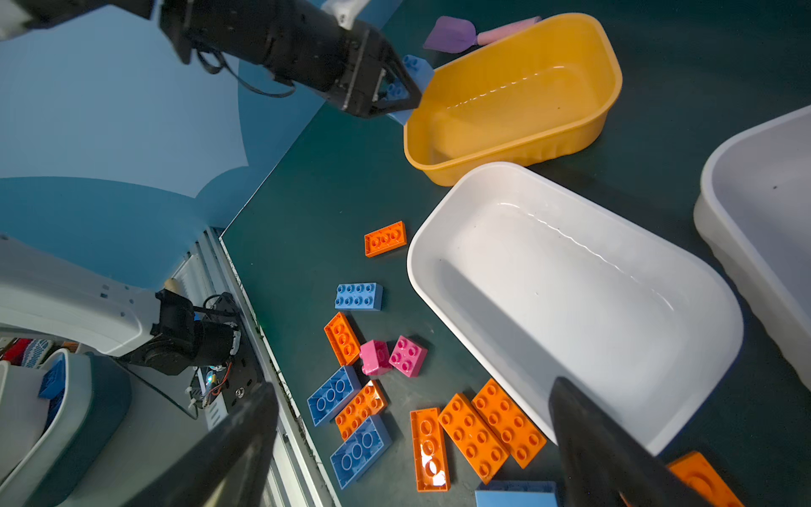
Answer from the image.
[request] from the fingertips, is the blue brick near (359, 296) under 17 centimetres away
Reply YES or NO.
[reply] NO
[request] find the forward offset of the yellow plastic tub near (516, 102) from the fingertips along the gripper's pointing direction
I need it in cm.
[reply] Close to 37.4 centimetres.
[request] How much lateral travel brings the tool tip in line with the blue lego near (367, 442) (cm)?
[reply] Probably 4.2 centimetres to the left.
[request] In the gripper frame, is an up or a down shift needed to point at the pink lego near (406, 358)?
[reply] In the gripper's own frame, the vertical direction toward the pink lego near (406, 358) is down.
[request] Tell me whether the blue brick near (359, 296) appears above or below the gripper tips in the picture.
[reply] The blue brick near (359, 296) appears above the gripper tips in the picture.
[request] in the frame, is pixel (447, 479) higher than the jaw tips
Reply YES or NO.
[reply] NO.
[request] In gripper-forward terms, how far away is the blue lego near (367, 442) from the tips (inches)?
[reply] Around 4.7 inches to go.
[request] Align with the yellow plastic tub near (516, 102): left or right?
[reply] Easy: right.
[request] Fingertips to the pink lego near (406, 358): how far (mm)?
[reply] Distance is 242 millimetres.
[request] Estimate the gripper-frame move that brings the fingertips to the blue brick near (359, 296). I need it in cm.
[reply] Measured from the fingertips in gripper coordinates, the blue brick near (359, 296) lies 6.3 centimetres to the left, 15.7 centimetres down and 24.7 centimetres forward.
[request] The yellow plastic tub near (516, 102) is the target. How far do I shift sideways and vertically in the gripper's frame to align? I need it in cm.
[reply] Go 15.8 centimetres to the right and 6.1 centimetres up.
